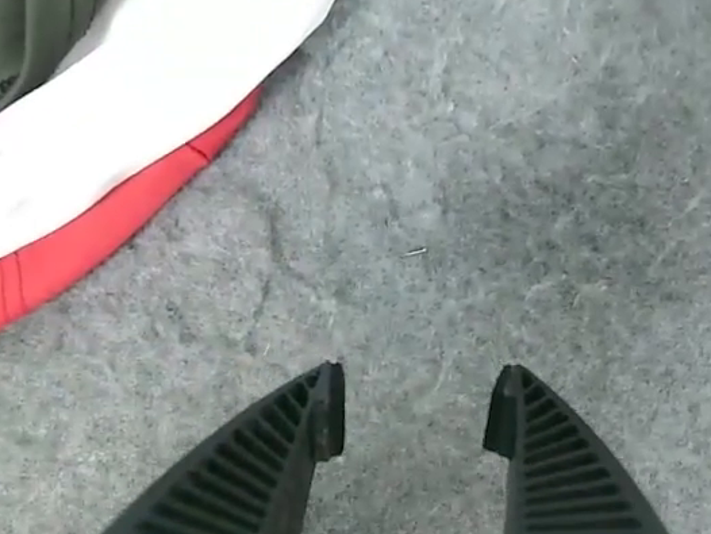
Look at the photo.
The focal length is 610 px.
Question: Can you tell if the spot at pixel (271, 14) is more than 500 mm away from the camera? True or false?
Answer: false

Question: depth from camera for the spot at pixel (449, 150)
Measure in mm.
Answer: 221

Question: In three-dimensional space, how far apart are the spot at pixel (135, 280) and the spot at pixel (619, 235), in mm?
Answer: 177

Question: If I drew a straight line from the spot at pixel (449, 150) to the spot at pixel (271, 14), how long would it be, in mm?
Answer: 78

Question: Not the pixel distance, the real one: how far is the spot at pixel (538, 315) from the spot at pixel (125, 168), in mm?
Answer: 158

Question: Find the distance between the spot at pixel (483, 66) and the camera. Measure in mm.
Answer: 218

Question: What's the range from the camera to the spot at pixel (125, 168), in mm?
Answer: 220

